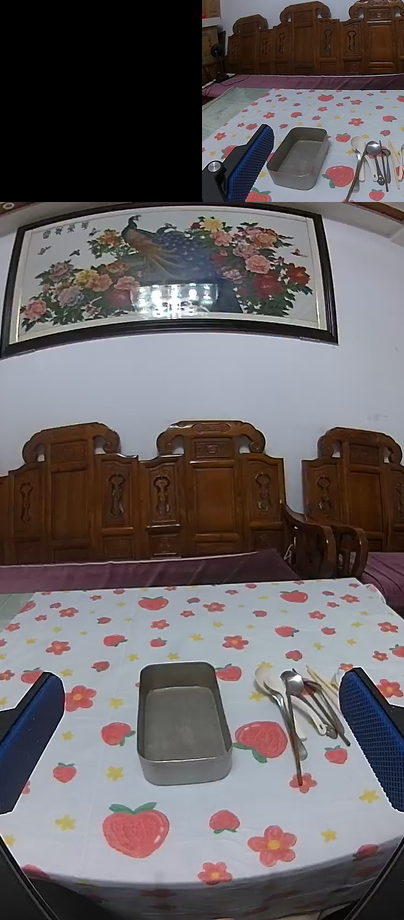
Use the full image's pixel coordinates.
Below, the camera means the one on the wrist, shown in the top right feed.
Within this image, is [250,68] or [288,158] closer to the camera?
[288,158]

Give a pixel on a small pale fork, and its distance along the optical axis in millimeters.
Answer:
(401,162), 444 millimeters

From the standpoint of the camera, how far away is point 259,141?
10.8cm

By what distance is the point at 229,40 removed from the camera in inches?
84.20

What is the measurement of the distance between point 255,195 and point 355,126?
420mm

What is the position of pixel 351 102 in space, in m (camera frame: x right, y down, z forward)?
(0.217, 0.010, 0.839)

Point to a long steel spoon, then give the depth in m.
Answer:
(372, 148), 0.510 m

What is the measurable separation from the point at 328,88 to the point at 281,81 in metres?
0.482

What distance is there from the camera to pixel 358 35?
148.6 cm

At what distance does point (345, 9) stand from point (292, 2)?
0.551 metres

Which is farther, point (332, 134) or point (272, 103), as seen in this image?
point (272, 103)

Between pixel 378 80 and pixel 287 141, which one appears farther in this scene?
pixel 378 80

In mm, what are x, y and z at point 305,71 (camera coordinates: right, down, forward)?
(21, -269, 1753)

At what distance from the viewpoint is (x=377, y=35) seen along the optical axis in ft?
4.639

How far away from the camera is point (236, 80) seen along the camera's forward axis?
190.9cm

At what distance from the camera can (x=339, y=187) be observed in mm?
429

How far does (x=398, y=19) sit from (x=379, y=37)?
232 mm

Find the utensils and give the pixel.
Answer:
(378, 164)

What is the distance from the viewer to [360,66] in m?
1.521

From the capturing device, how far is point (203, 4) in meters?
1.933
